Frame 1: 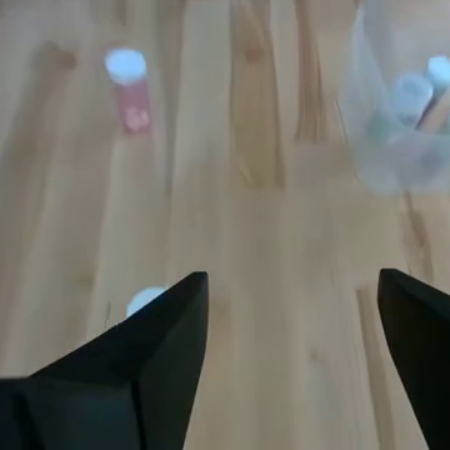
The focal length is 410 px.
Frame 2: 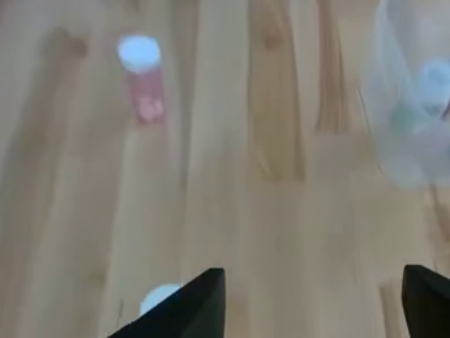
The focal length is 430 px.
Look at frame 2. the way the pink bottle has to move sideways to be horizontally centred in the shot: right.
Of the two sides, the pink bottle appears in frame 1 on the left.
